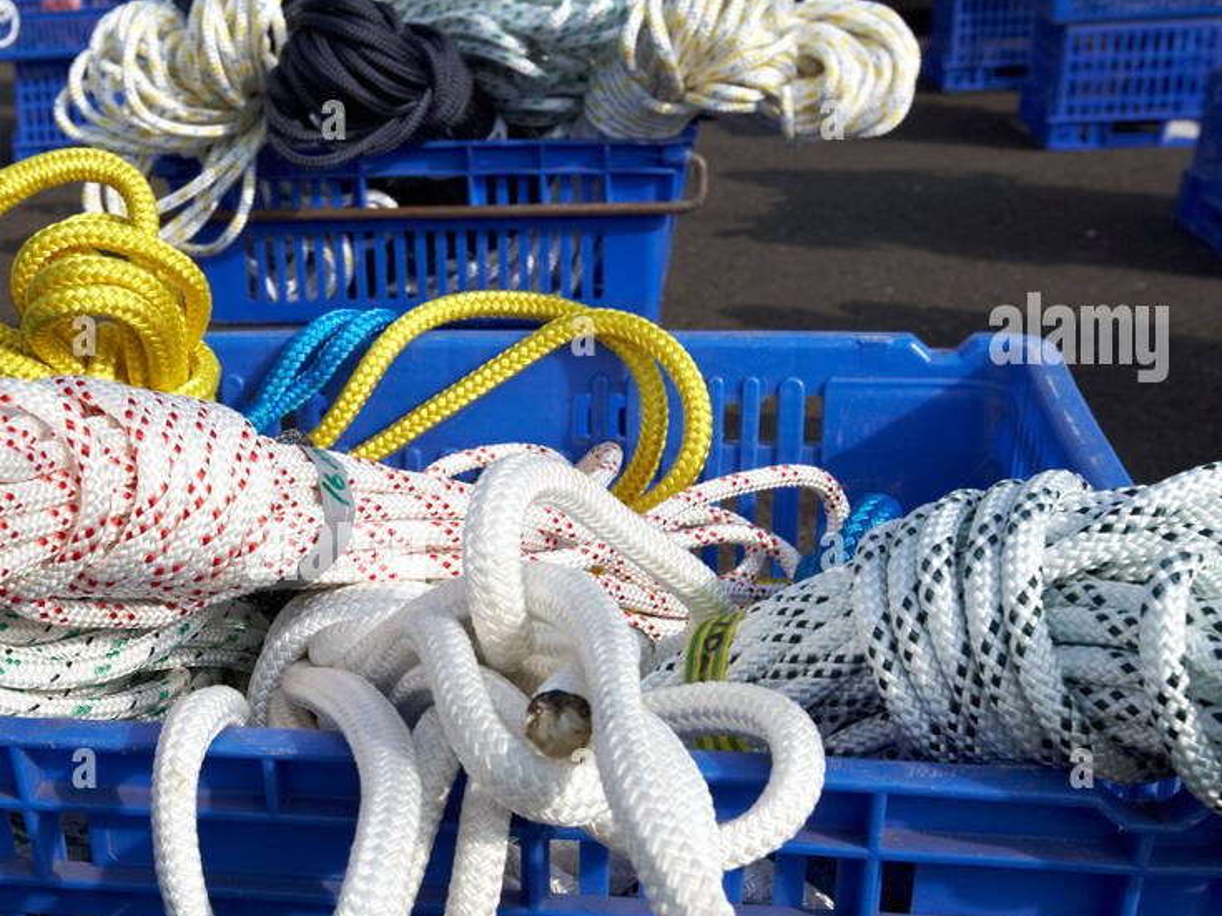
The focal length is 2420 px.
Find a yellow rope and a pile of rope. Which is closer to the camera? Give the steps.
Yellow rope: at (559, 331), depth ≈ 126.0 cm
Pile of rope: at (464, 62), depth ≈ 159.8 cm
Depths: 126.0 < 159.8
Closer to the camera: yellow rope
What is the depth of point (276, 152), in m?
1.60
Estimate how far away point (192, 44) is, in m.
1.60
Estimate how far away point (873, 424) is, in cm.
126.7
